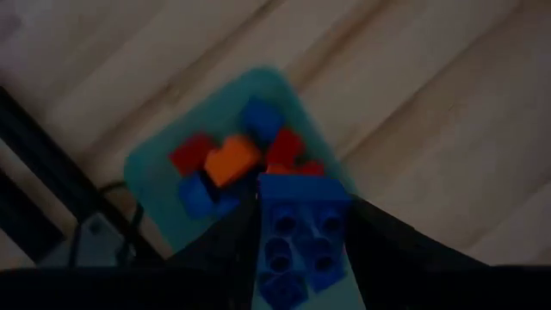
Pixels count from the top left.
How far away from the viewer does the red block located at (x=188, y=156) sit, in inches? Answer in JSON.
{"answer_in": 8.6}
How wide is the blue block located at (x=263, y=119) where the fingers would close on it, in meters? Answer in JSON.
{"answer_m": 0.031}
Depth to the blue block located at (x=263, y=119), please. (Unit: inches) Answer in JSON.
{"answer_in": 8.5}
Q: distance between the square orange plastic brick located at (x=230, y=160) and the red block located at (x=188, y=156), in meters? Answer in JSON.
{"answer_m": 0.043}
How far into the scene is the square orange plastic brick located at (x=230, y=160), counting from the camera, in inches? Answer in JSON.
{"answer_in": 7.7}
